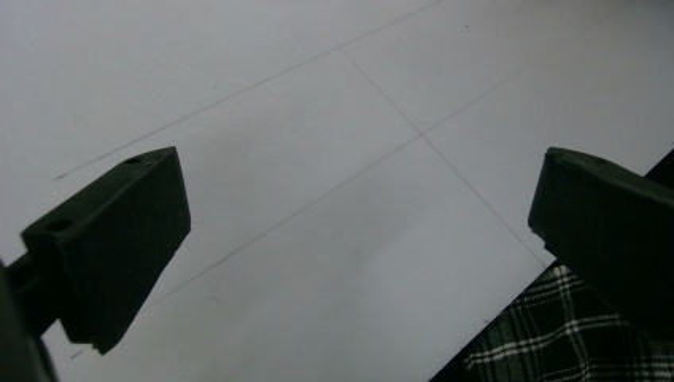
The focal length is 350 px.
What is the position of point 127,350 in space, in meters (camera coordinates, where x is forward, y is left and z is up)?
(0.161, 0.098, -0.075)

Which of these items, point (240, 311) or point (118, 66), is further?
point (118, 66)

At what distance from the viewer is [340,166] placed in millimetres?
215

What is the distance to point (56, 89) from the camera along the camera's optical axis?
0.718 feet

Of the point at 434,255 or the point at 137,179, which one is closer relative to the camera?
the point at 137,179

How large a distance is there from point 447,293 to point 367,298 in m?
0.044

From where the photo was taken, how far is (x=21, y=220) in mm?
182

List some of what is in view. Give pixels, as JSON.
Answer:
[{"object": "plaid sleeve", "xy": [555, 341]}]

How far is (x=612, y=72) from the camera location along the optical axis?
0.273m

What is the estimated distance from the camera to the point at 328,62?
0.250 metres

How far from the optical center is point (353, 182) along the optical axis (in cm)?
21.1

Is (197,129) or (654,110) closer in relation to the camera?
(197,129)

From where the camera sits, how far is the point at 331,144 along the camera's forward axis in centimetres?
22.1

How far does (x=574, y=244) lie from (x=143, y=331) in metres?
0.180

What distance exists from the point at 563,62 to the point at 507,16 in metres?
0.060

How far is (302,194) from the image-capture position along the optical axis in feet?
0.670

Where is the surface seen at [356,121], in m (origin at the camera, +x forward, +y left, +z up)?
(0.230, -0.013, 0.046)

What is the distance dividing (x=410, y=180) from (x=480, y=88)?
9.9cm
